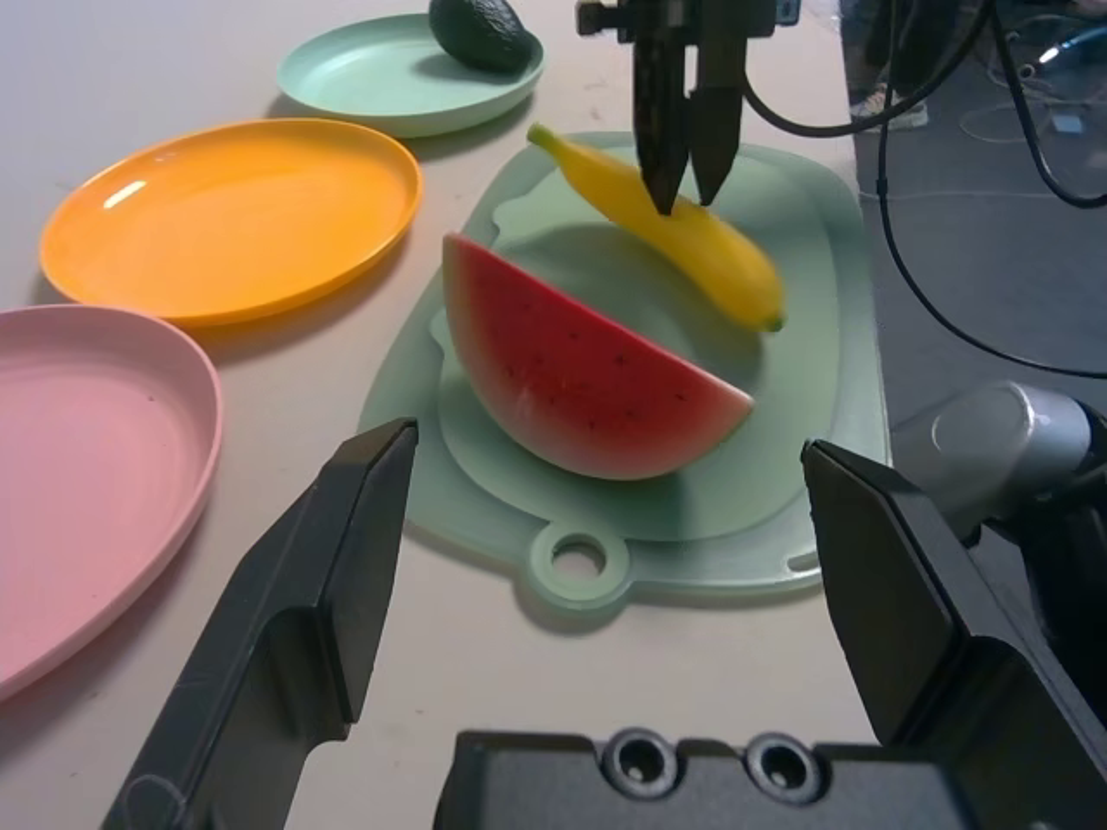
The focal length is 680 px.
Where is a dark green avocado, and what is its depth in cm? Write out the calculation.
Location: (481, 33)
Edge pixels: (435, 36), (526, 36)
Span in pixels = 526 - 435 = 91 px
Physical span: about 6.9 cm
Distance = focal length * physical span / span in pixels = 680 * 6.9 / 91 = 51.6 cm
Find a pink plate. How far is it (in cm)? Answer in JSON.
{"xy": [109, 396], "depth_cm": 29.7}
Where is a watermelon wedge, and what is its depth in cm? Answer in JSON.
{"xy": [606, 405], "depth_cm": 22.1}
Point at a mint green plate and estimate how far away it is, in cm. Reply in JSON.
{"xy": [383, 73], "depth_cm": 52.1}
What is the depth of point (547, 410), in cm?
23.6
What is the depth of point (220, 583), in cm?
23.9
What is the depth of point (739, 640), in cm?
21.5
